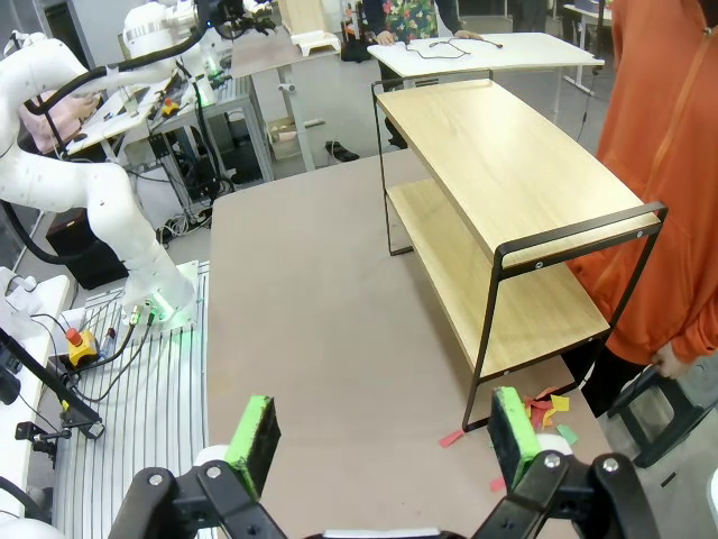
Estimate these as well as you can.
Q1. the camera and the spot at pixel x=664, y=440 less than 1700 mm apart?
A1. Yes

Q2. the depth at the spot at pixel x=329, y=226 in mm? Digits only.
A2. 917

Q3. Quick one: the spot at pixel x=276, y=202 nearer the lens than the spot at pixel x=597, y=201?
A3. No

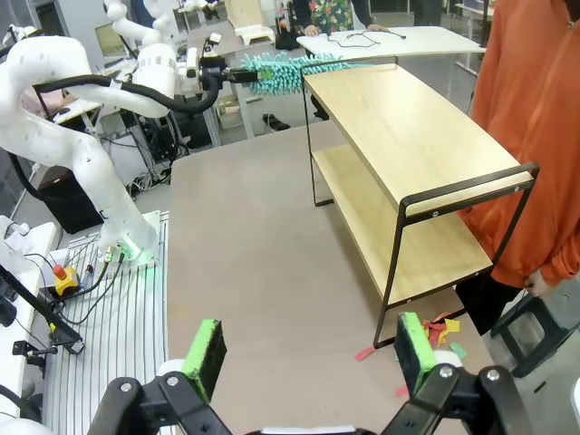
Q4. the camera and the spot at pixel x=238, y=39 less than 800 mm apart?
A4. No

Q5. the depth at the spot at pixel x=88, y=270 in mm? Digits only.
A5. 942

Q6. Quick one: the spot at pixel x=188, y=300 nearer the lens than the spot at pixel x=294, y=110?
A6. Yes

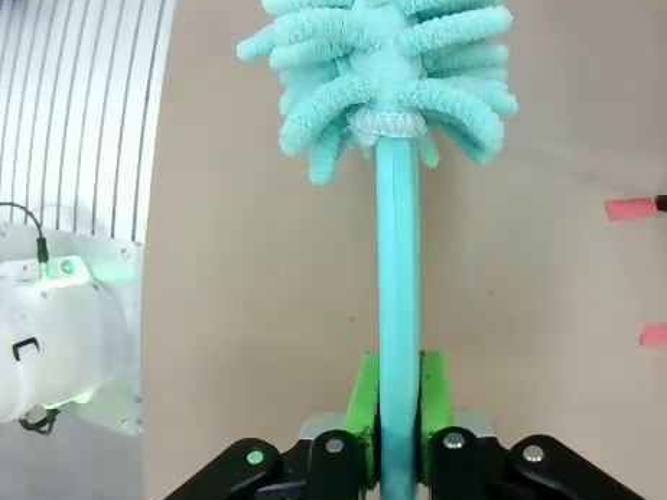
Q7. the camera and the spot at pixel x=322, y=123 less than 55 mm apart?
A7. No

Q8. the depth at the spot at pixel x=455, y=5 in mm? Digits only.
A8. 102

Q9. Quick one: the spot at pixel x=145, y=471 nearer the lens than the spot at pixel x=111, y=246?
A9. Yes

